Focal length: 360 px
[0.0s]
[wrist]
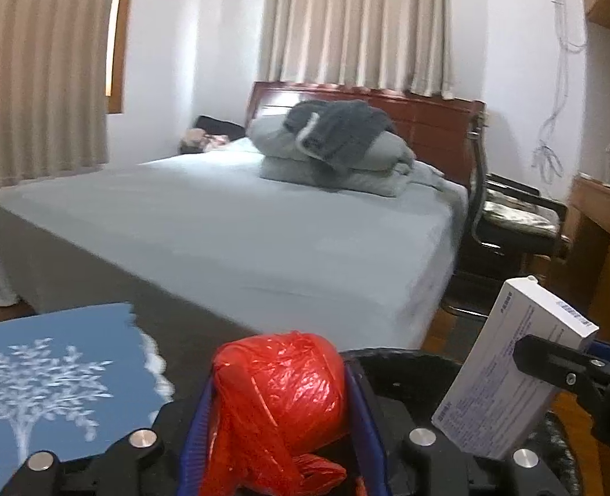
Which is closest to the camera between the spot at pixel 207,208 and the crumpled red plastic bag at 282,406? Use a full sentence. Between the spot at pixel 207,208 and the crumpled red plastic bag at 282,406, the one closer to the camera is the crumpled red plastic bag at 282,406.
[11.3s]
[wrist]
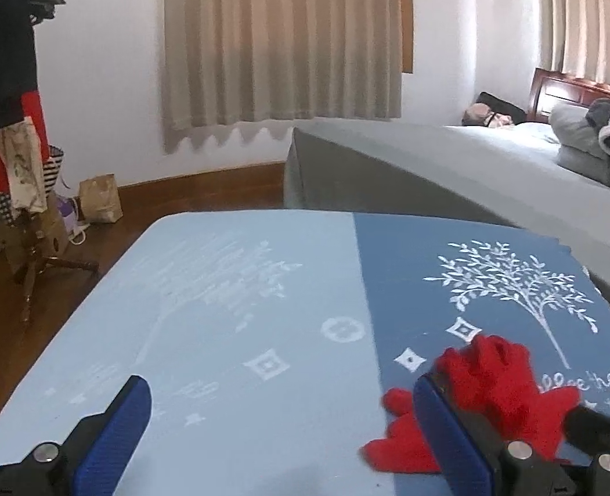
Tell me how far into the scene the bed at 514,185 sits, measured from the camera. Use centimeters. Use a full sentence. The photo places the bed at 514,185 at a depth of 87.3 cm.
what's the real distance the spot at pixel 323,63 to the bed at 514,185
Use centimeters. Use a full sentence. The vector from the spot at pixel 323,63 to the bed at 514,185 has a length of 151.5 cm.
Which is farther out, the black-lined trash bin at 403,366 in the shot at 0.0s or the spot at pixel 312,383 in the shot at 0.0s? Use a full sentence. Between the spot at pixel 312,383 in the shot at 0.0s and the black-lined trash bin at 403,366 in the shot at 0.0s, the one that lies farther from the camera is the black-lined trash bin at 403,366 in the shot at 0.0s.
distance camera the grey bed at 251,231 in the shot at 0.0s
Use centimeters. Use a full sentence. The photo places the grey bed at 251,231 in the shot at 0.0s at a depth of 91.2 cm.
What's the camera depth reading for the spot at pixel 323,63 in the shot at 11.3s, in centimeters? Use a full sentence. The spot at pixel 323,63 in the shot at 11.3s lies at roughly 196.3 cm from the camera.
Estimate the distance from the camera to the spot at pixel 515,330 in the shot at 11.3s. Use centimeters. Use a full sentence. Looking through the camera, the spot at pixel 515,330 in the shot at 11.3s is about 27.3 cm away.
